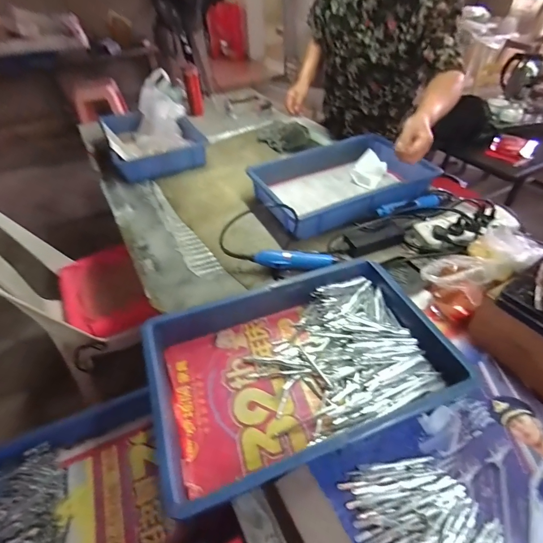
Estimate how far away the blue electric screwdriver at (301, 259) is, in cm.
72.1
